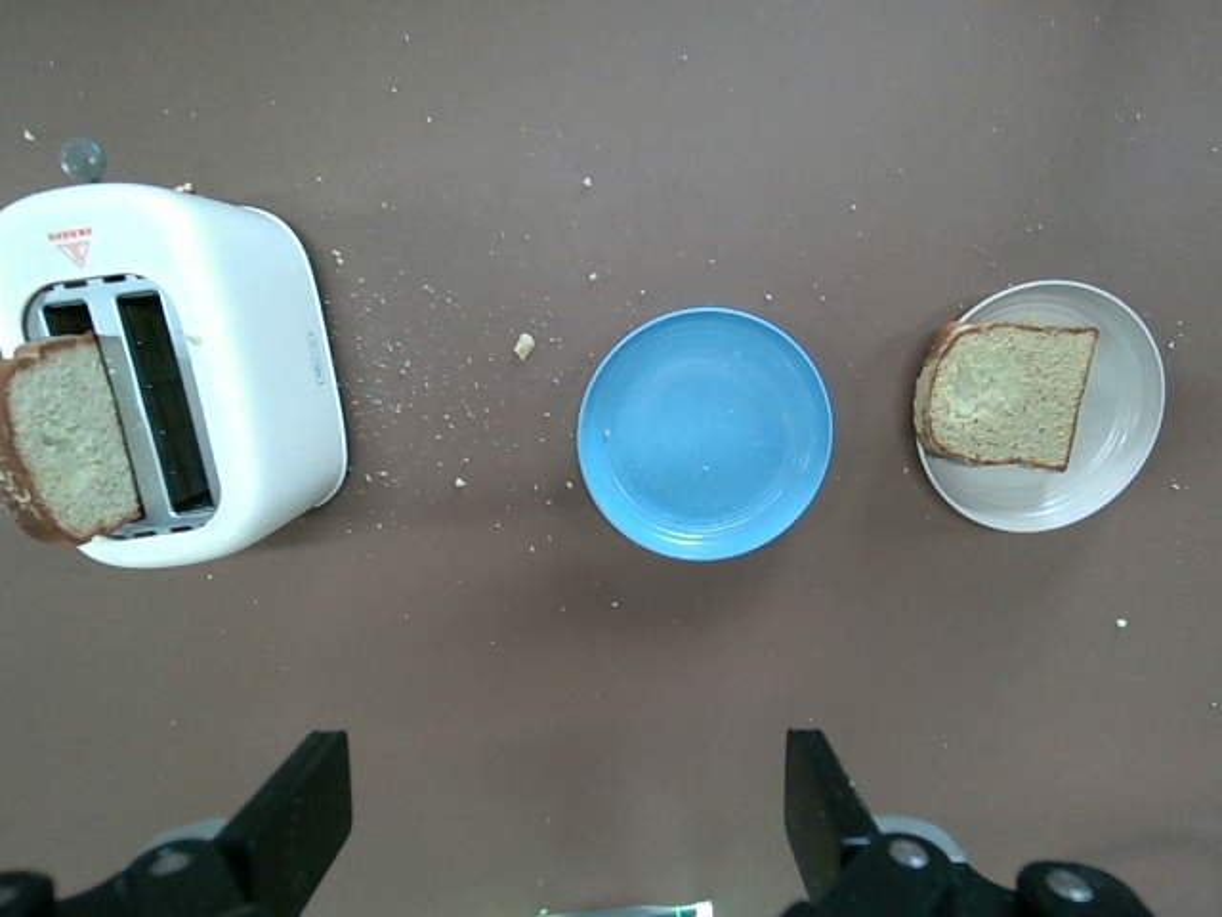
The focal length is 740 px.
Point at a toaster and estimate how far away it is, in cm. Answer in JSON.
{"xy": [193, 287], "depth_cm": 40.9}
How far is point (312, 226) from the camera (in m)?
0.56
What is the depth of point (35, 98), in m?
0.53
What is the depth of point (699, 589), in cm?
62.3
